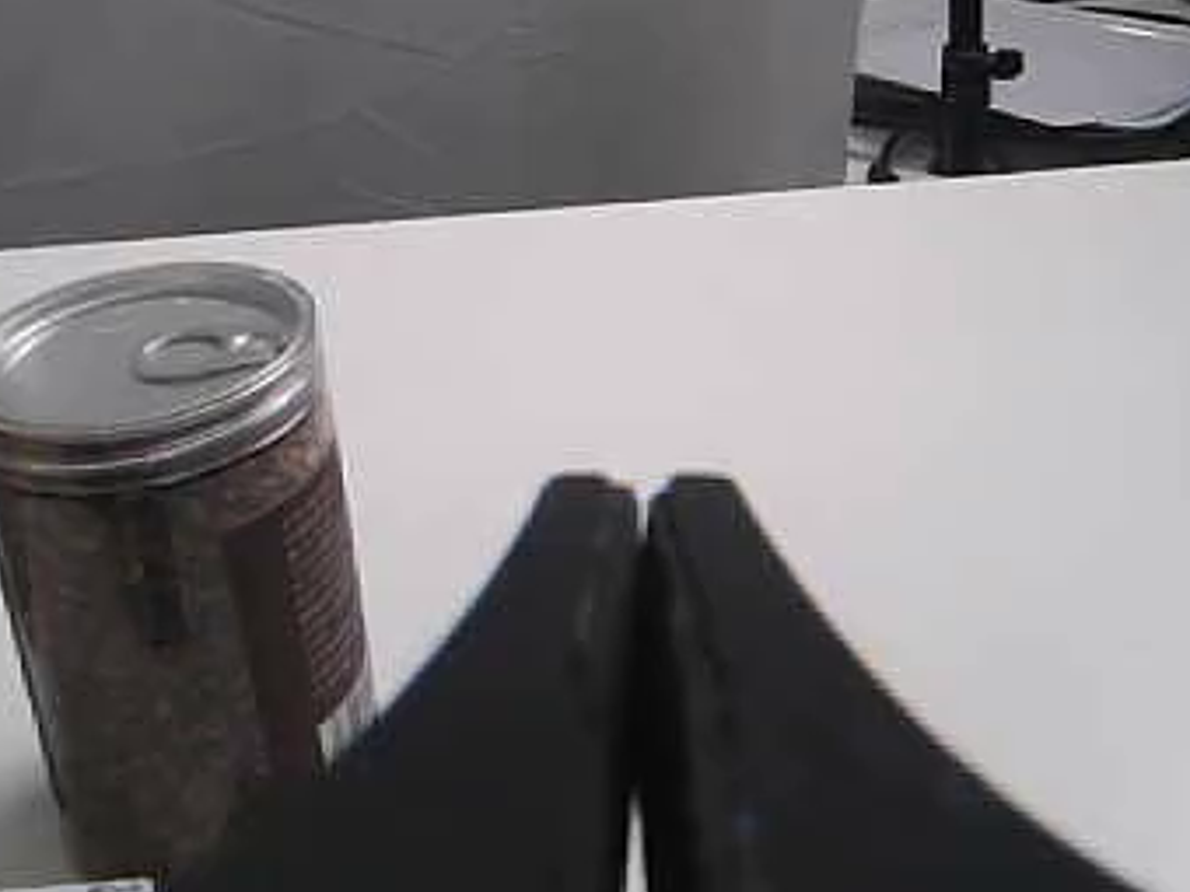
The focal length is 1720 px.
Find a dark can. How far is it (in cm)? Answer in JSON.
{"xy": [169, 543], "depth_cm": 34.8}
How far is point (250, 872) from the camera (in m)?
0.068
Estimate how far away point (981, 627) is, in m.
0.456
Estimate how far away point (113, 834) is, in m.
0.381
